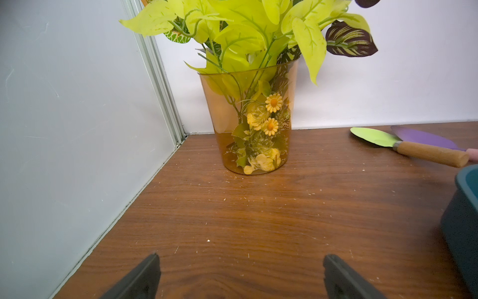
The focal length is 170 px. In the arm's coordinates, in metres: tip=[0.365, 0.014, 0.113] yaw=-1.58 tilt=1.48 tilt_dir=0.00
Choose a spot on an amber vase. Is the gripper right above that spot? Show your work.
Amber vase: pixel (256, 116)
Going straight down, the gripper lands: below the image
Gap right in the image: about 0.028 m
Gap up in the image: about 0.204 m
Image right, in the arm's axes = (cos(yaw), sin(yaw)) = (cos(-1.58), sin(-1.58)) = (-0.009, -1.000)
Image up, in the arm's axes = (-sin(yaw), cos(yaw)) = (1.000, -0.009)
Move = gap right * image right + gap up * image up = 0.028 * (-0.009, -1.000) + 0.204 * (1.000, -0.009) = (0.204, -0.030) m
Goal = tip + move = (0.365, 0.014) + (0.204, -0.030) = (0.569, -0.016) m
Distance to move = sqrt(0.204^2 + (-0.030)^2) = 0.206 m
Lined up (within 0.02 m)? 0.206 >= 0.02, so no
